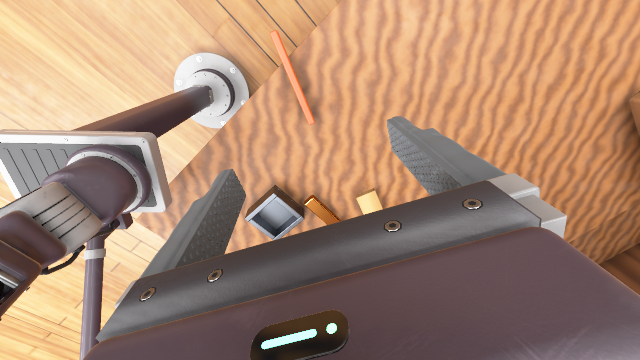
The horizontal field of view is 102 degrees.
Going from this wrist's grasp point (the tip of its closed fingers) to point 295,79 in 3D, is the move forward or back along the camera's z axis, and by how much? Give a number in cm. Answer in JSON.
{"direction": "forward", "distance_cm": 30.7}

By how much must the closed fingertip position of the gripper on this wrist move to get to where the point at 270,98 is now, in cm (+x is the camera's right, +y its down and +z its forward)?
(-9.5, -15.1, 34.3)

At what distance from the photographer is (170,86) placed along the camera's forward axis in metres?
1.307

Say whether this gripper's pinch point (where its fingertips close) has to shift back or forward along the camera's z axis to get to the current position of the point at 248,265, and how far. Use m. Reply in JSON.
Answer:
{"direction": "back", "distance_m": 0.113}

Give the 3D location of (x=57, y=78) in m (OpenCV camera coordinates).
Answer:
(-1.269, -0.491, 1.260)

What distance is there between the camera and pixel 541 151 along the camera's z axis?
62.1 centimetres

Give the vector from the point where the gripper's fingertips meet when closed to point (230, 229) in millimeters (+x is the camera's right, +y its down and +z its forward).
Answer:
(-47, 44, -32)

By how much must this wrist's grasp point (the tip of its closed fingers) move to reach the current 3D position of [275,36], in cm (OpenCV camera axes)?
(-7.3, -23.8, 27.3)

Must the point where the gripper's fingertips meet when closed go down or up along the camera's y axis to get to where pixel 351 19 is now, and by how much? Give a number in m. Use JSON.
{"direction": "up", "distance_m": 0.277}

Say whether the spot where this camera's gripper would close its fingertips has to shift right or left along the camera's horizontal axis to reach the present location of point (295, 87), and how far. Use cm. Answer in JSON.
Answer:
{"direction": "left", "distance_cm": 4.2}

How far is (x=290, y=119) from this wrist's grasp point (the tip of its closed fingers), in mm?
386

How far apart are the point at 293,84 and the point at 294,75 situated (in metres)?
0.016

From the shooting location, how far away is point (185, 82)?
4.135 feet

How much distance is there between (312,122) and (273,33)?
17.1 cm

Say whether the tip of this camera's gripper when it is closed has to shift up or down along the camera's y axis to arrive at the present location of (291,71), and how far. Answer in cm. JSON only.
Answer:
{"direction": "up", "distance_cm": 18.7}

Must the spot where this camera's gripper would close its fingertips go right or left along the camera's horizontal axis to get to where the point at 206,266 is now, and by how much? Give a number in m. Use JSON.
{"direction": "left", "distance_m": 0.028}

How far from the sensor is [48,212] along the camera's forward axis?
316mm

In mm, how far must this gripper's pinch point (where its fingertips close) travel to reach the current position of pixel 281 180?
437

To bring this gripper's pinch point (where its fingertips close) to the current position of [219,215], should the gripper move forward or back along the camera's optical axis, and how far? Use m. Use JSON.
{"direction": "back", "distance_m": 0.040}
